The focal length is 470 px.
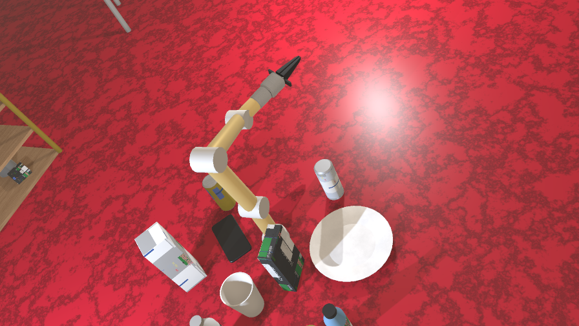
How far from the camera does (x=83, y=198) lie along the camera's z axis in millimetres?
1754

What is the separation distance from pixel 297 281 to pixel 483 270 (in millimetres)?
454

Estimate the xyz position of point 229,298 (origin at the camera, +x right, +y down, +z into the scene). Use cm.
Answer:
(-15.4, 34.5, 119.3)

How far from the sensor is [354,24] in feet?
6.07

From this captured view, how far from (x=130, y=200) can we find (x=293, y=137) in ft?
2.05

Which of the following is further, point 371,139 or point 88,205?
point 88,205

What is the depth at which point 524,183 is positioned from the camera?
119.1cm

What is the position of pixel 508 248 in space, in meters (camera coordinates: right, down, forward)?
(0.517, 0.200, 1.103)

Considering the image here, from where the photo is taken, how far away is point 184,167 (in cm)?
166.8

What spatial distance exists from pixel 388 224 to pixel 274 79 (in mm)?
532

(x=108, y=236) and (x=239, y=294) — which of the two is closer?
(x=239, y=294)

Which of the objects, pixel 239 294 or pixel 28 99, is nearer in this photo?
pixel 239 294

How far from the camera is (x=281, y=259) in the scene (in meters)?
1.14

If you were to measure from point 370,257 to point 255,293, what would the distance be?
12.07 inches

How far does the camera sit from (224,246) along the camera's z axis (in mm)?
1381

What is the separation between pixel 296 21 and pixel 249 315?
1292 mm

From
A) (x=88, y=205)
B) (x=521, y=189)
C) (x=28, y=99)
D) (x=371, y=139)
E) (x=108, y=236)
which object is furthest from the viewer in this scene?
(x=28, y=99)

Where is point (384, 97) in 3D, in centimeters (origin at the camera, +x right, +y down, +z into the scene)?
(31.3, -21.7, 154.8)

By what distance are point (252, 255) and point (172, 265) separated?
0.738ft

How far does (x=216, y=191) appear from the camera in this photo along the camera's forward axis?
4.568 ft

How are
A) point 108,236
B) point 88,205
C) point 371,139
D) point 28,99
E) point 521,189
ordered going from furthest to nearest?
point 28,99 → point 88,205 → point 108,236 → point 371,139 → point 521,189

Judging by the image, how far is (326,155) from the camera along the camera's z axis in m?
1.48

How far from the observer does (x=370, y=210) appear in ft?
4.18
